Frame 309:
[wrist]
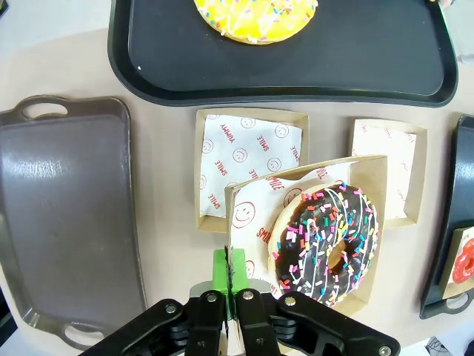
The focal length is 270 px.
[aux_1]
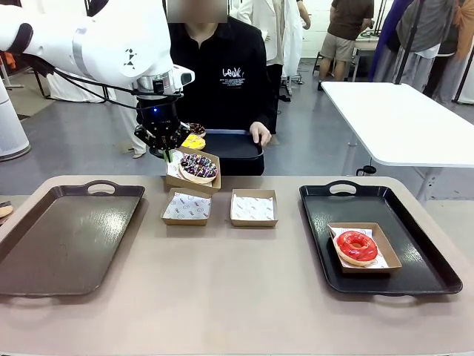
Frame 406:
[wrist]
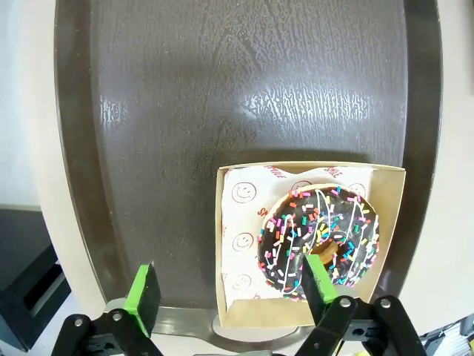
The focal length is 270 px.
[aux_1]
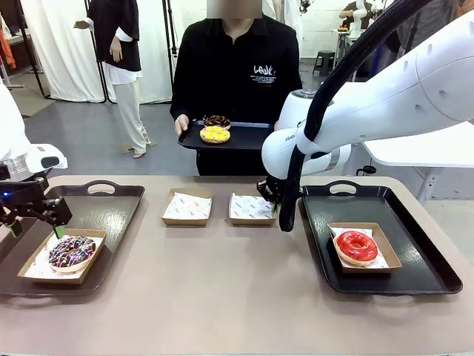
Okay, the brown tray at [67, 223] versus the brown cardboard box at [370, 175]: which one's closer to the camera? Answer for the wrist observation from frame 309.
The brown cardboard box
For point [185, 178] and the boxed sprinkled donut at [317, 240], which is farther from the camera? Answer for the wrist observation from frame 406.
Point [185, 178]
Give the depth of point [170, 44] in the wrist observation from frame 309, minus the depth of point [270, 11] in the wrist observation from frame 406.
13.6 centimetres
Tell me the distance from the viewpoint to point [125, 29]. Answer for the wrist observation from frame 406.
16.8 centimetres
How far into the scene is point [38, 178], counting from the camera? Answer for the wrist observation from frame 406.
20.9 centimetres
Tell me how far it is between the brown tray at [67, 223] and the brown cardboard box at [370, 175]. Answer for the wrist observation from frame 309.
38.5 centimetres
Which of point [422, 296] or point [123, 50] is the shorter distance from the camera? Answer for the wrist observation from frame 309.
Point [123, 50]
